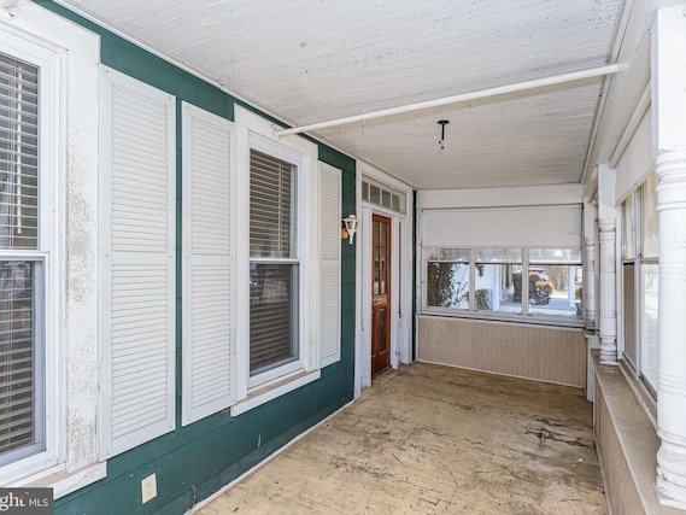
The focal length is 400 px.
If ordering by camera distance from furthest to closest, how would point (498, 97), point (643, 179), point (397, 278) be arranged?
point (397, 278), point (498, 97), point (643, 179)

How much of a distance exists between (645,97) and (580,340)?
387 cm

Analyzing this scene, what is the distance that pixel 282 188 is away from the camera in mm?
3307

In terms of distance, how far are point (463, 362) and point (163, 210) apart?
4.75m

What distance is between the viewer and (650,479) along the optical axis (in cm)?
148

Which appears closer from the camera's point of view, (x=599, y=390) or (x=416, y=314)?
(x=599, y=390)

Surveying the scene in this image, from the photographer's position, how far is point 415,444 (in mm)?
3271

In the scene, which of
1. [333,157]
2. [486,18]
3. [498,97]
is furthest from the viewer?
[333,157]

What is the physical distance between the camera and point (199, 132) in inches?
96.4

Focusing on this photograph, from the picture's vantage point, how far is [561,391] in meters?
4.71

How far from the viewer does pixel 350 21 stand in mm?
1842

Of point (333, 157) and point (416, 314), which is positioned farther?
point (416, 314)

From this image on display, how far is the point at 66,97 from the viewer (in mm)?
1819

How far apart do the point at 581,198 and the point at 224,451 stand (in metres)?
5.00

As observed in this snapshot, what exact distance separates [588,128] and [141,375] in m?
3.57

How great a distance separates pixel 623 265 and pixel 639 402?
1.23m

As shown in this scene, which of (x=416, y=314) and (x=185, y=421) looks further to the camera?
(x=416, y=314)

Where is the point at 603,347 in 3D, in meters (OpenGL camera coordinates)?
(2.13, -0.74, -3.17)

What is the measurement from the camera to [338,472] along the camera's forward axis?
284 cm

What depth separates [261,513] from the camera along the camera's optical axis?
94.3 inches

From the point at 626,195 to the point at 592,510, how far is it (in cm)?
208

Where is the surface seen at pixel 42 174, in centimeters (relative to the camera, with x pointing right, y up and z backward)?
(-131, 36, -178)

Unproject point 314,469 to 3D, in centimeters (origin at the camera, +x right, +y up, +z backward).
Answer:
(-21, -153, -287)
